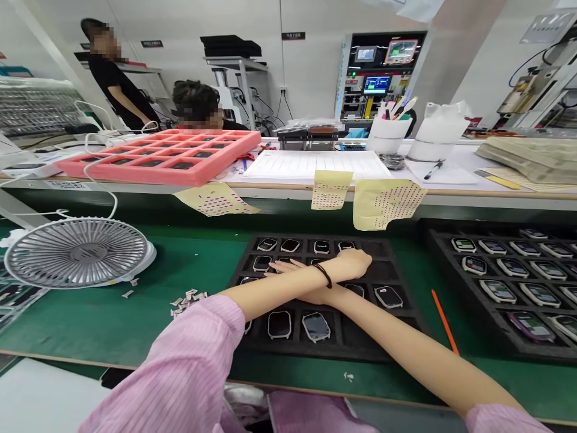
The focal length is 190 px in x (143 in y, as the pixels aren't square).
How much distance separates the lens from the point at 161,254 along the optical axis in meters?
0.510

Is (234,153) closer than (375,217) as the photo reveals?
No

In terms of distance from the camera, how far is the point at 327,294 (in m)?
0.325

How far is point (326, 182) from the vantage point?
1.139 feet

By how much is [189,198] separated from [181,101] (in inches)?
31.25

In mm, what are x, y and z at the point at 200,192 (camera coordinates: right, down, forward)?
(-185, -69, 418)

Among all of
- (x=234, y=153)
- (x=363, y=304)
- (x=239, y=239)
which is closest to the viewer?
(x=363, y=304)

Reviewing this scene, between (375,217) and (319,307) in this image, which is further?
(375,217)

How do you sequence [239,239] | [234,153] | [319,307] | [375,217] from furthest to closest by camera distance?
[239,239] → [234,153] → [375,217] → [319,307]

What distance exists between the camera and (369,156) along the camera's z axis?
0.466 metres

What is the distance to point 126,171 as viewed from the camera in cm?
37.6

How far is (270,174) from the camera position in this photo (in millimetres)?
401

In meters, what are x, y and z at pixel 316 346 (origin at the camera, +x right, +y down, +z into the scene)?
(0.044, 0.262, 0.287)

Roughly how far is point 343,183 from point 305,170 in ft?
0.356

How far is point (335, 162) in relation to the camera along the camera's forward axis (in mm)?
441

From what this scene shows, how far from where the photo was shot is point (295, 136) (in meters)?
0.517

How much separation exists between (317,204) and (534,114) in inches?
56.68

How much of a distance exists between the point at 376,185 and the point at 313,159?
0.191 m

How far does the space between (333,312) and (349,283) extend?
0.272ft

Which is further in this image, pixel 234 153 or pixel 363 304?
pixel 234 153

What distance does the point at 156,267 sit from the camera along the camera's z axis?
1.556ft

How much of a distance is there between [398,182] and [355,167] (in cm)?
12.1

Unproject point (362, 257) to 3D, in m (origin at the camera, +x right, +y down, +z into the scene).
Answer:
(0.139, 0.099, 0.346)
